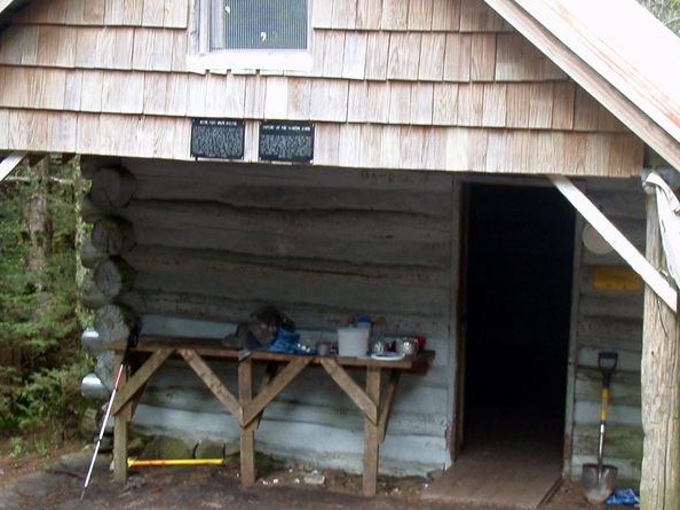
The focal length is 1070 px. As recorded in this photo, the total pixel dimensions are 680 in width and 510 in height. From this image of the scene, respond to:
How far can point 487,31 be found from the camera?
23.0 ft

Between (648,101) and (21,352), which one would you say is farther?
(21,352)

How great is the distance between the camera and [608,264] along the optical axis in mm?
9049

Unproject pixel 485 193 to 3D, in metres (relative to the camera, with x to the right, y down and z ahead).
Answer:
(2.01, -0.85, 14.66)

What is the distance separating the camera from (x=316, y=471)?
10.0 metres

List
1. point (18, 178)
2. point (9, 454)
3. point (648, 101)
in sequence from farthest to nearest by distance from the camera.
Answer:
1. point (18, 178)
2. point (9, 454)
3. point (648, 101)

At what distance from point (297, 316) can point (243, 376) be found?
88 centimetres

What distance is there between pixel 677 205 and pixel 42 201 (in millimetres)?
9848

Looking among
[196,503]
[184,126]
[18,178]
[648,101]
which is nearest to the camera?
[648,101]

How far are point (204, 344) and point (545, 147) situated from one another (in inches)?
166

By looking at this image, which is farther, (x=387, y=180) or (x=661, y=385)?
(x=387, y=180)

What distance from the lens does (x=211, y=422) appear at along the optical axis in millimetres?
10561

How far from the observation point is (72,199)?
1404 cm

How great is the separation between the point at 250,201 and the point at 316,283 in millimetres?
1022

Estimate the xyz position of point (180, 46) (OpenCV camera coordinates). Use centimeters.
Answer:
(-114, -149, 762)

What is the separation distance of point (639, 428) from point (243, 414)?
3434 mm

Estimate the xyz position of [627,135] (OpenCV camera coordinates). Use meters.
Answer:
(1.81, -0.75, 6.73)

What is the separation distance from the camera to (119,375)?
32.4 ft

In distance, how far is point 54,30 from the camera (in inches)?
307

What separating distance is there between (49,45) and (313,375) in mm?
3958

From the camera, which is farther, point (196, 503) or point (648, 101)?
point (196, 503)

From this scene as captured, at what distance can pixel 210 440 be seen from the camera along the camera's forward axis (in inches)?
415

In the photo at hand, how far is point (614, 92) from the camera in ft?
21.1
